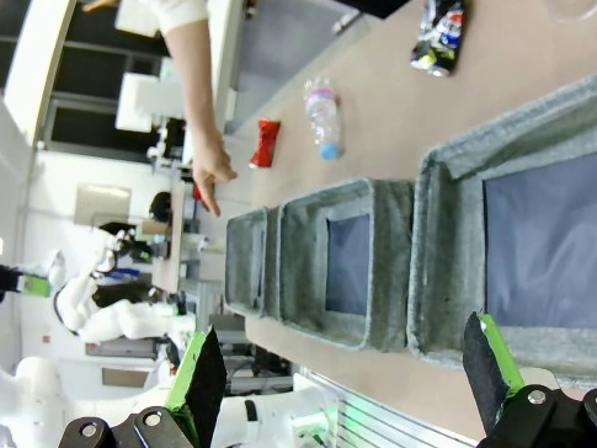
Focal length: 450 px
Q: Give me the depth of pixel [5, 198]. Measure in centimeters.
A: 433.8
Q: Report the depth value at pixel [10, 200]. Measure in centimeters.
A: 456.5
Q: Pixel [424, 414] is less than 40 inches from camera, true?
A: yes
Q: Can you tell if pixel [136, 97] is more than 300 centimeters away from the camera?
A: yes
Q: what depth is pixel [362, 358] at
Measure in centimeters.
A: 66.4
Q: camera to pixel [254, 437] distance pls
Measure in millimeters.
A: 952
